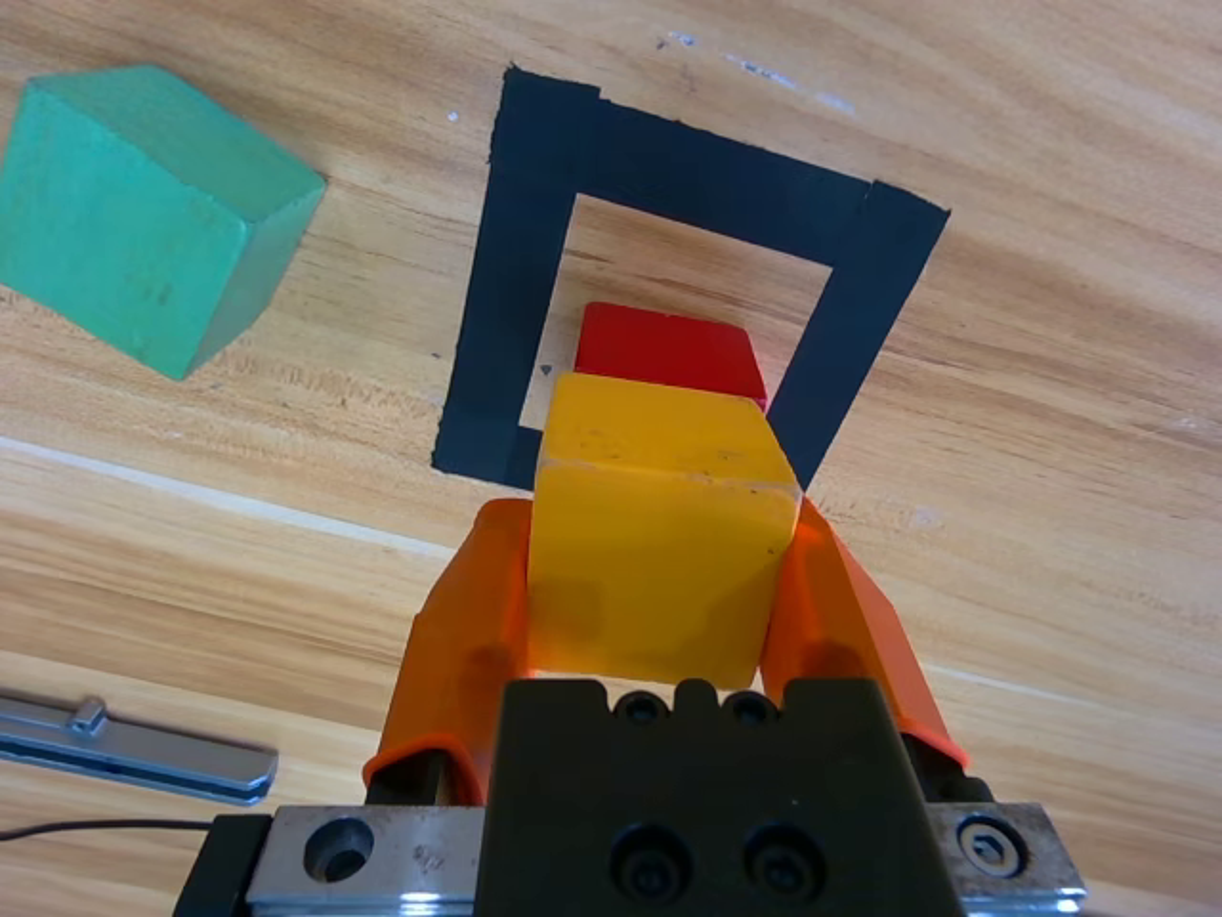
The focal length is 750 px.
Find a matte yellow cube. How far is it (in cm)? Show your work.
Position in the image: (669, 495)
Edges: (533, 517), (784, 553)
Apparent size = √((784 − 533)² + (553 − 517)²) = 254 px
Real size ≈ 4.1 cm
Distance from the camera = focal length × real size ÷ apparent size = 750 × 4.1 ÷ 254 = 12.1 cm
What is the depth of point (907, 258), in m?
0.17
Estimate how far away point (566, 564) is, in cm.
12.3
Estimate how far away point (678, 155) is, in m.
0.16
